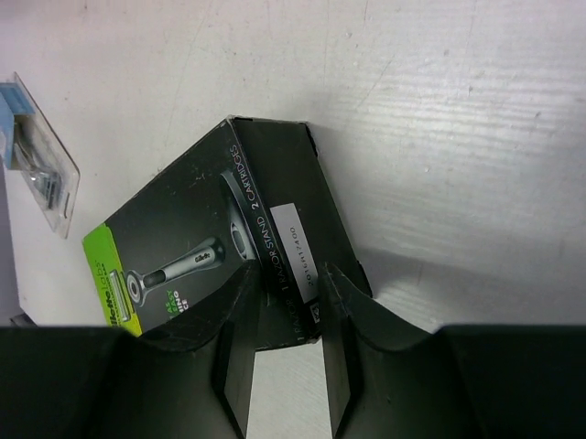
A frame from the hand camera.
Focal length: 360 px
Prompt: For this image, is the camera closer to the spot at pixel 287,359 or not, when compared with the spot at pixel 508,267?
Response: No

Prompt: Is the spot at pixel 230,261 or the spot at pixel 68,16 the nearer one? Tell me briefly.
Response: The spot at pixel 230,261.

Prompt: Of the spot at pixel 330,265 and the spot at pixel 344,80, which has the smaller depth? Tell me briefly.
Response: The spot at pixel 330,265.

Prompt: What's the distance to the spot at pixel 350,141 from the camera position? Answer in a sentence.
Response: The camera is 17.2 cm from the spot at pixel 350,141.

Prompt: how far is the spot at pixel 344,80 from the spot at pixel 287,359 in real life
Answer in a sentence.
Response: They're about 16.2 cm apart.

